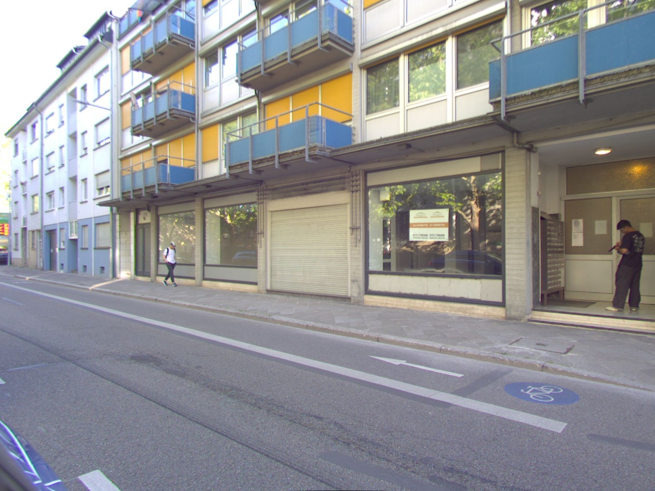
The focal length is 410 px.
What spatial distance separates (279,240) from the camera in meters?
12.8

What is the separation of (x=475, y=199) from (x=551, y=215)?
608cm

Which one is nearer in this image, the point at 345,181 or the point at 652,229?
the point at 652,229

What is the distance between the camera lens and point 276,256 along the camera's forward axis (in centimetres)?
1289

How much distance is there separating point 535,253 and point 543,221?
811 mm

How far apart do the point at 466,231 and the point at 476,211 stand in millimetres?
1908

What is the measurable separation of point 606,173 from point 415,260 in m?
11.9

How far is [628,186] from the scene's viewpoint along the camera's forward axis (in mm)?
8482

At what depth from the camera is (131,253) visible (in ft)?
72.0

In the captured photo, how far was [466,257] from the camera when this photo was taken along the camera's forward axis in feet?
48.2

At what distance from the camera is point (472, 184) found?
382 inches

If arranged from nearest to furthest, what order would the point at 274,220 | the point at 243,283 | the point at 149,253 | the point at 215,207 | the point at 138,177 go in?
1. the point at 274,220
2. the point at 243,283
3. the point at 215,207
4. the point at 138,177
5. the point at 149,253

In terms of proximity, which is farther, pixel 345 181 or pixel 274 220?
pixel 274 220

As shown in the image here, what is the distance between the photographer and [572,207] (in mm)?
9202

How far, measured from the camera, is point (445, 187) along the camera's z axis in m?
10.1

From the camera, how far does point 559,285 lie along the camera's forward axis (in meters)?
9.29

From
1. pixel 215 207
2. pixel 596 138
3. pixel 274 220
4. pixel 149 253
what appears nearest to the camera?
pixel 596 138

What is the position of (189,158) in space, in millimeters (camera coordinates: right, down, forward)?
(-5499, -3391, 16615)

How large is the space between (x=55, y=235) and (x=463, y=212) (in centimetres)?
3179

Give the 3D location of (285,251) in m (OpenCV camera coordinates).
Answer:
(-1.27, 0.18, 12.63)

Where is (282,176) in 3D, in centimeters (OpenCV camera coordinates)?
(-134, -202, 1234)

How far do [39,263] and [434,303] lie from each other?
35.8 metres

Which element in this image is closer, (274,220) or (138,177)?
(274,220)
